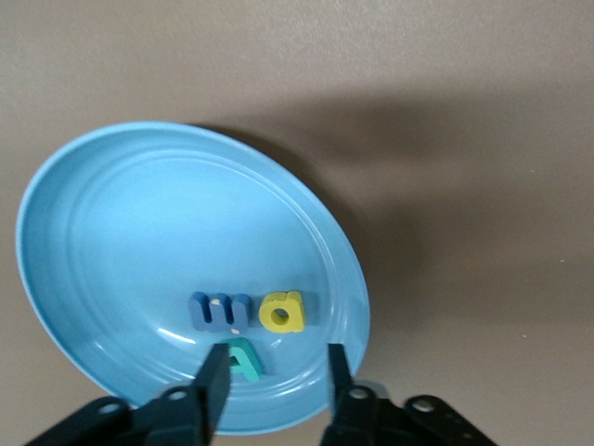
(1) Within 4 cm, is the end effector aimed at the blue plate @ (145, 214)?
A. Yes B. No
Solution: B
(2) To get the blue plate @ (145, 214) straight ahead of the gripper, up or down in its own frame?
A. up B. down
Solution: A
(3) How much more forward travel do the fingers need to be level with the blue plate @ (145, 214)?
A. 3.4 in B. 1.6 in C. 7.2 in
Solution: B
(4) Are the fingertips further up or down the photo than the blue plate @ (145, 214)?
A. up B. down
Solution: B
